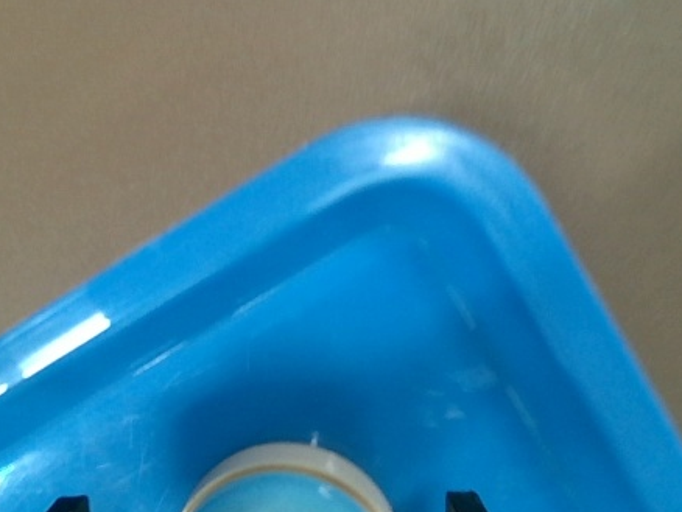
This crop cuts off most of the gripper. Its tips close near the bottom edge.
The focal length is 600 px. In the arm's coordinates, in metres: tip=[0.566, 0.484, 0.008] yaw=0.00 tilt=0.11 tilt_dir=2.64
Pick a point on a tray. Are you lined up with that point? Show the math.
Tray: at (386, 302)
Where the gripper would land: (268, 504)
Error right in the picture ≈ 0.032 m
Error up in the picture ≈ 0.054 m
Picture right, in the arm's axes = (cos(yaw), sin(yaw)) = (cos(0.00), sin(0.00)) = (1.000, 0.000)
Picture up, in the arm's axes = (-sin(yaw), cos(yaw)) = (0.000, 1.000)
Move = error right × picture right + error up × picture up = 0.032 × (1.000, 0.000) + 0.054 × (0.000, 1.000) = (0.032, 0.054) m
Goal = tip + move = (0.566, 0.484) + (0.032, 0.054) = (0.598, 0.538) m
Distance to move = √(0.032² + 0.054²) = 0.063 m
Lined up (within 0.02 m)? 0.063 ≥ 0.02, so no
